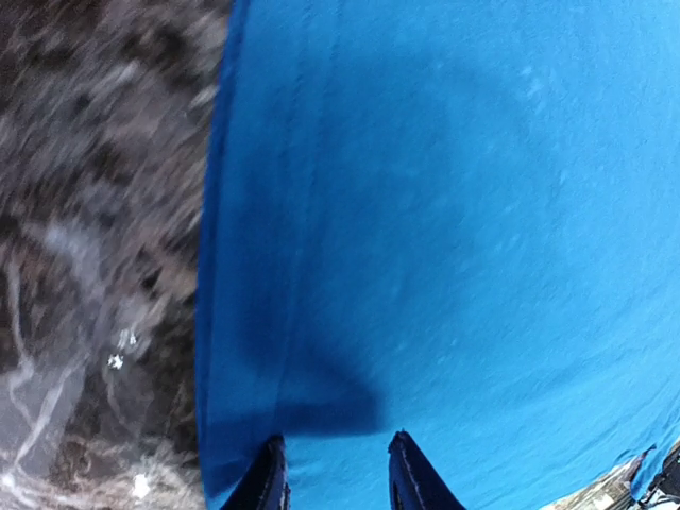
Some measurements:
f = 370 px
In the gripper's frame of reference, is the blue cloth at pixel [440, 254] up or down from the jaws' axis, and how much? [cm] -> up by 5.4 centimeters
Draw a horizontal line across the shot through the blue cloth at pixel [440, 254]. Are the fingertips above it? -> no
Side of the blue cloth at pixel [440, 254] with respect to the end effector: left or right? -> right
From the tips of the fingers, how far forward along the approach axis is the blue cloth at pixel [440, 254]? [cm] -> 1.3 centimeters
